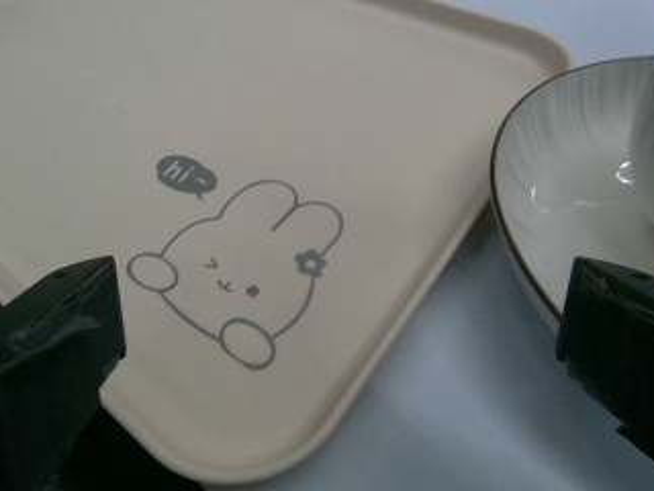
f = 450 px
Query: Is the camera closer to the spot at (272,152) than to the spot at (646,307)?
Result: no
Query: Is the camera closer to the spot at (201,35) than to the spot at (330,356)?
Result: no
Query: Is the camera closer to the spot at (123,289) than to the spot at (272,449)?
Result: no
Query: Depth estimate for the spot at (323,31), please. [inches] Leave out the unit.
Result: 10.4
